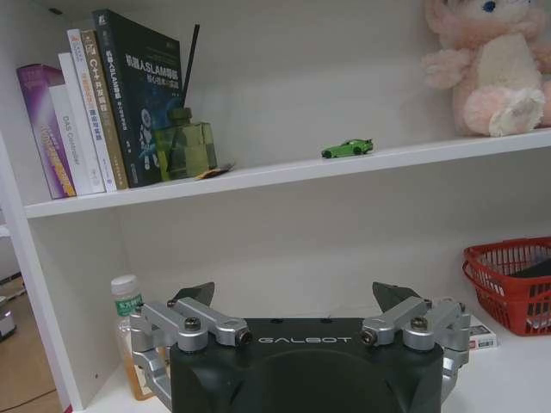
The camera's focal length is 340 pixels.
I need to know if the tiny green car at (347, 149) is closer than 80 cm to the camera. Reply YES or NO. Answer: YES
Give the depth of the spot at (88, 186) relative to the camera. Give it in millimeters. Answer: Approx. 537 mm
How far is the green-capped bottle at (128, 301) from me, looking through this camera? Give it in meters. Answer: Approx. 0.542 m
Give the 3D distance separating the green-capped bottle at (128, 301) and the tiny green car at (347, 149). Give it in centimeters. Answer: Approx. 42.4 cm
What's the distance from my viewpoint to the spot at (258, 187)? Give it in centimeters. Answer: Approx. 70.8 cm
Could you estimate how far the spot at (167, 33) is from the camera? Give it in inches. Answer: Approx. 25.8 in
